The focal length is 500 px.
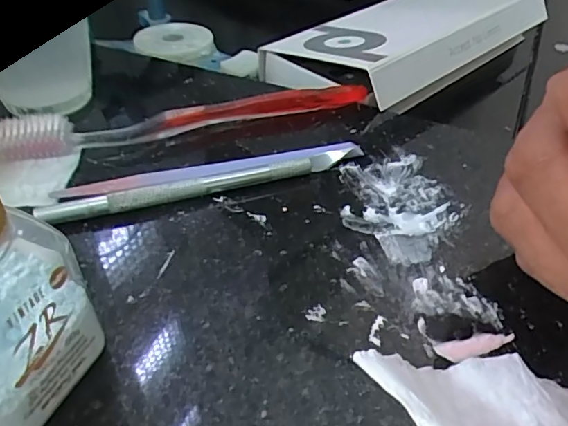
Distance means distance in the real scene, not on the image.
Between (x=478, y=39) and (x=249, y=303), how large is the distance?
0.835ft

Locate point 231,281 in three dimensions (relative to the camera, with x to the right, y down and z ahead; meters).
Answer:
(-0.019, 0.025, 0.180)

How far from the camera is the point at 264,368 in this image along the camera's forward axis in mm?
153

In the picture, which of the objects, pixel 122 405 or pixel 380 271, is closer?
pixel 122 405

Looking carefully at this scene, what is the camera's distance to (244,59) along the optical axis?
33.1cm

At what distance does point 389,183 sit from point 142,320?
12.1 cm

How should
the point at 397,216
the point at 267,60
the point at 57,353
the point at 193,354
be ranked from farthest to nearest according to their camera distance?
the point at 267,60 > the point at 397,216 > the point at 193,354 > the point at 57,353

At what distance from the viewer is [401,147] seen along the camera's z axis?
244 mm

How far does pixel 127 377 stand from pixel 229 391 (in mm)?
31

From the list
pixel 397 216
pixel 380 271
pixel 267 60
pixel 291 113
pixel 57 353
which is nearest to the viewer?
pixel 57 353

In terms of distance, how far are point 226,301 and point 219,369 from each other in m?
0.026

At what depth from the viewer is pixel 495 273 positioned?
18.3cm

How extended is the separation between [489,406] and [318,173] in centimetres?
13.1

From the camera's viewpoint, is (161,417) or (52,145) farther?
(52,145)

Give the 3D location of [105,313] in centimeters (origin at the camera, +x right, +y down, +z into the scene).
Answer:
(-6.0, 3.4, 16.7)

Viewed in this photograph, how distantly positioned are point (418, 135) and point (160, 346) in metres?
0.164

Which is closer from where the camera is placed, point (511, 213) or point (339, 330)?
point (511, 213)

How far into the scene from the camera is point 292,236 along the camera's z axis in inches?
7.75

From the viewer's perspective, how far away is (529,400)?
0.383ft

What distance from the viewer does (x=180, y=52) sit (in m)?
0.340

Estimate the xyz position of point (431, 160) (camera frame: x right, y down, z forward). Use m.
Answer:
(0.070, -0.025, 0.237)

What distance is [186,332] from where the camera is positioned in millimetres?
162

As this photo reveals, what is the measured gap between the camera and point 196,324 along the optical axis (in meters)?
0.165
